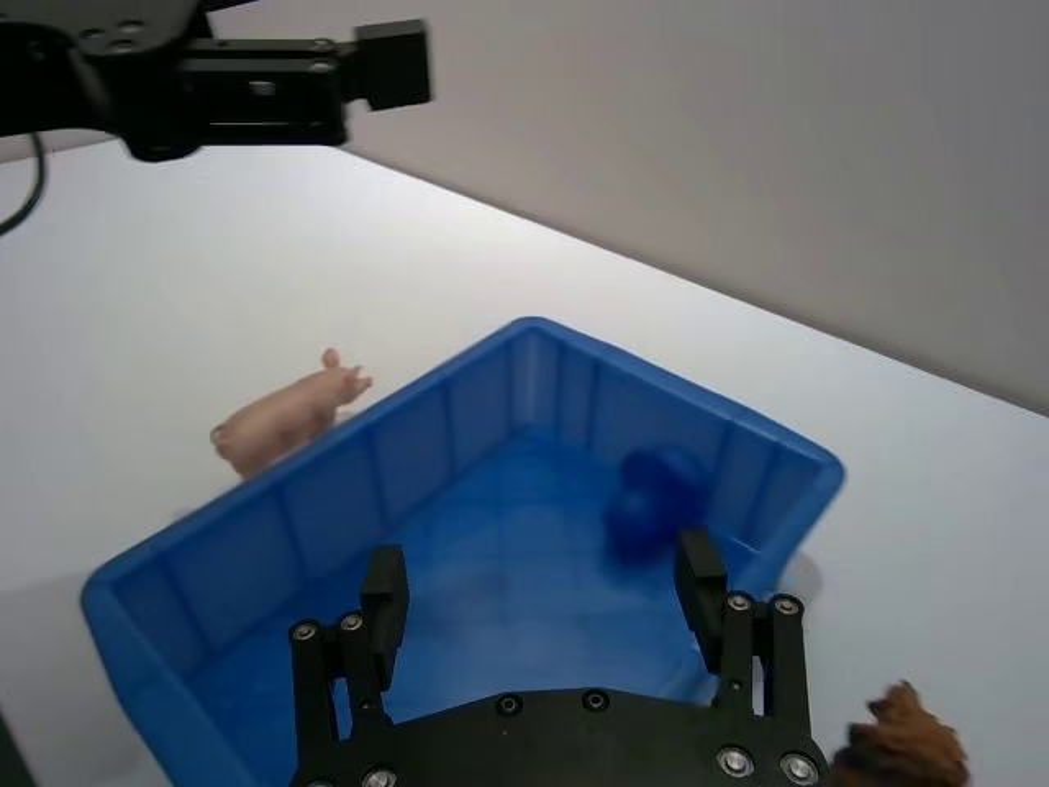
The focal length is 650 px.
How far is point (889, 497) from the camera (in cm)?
35.0
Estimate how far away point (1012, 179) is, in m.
0.368
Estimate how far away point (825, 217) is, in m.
0.448
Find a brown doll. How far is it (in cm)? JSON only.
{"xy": [292, 417], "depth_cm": 32.8}
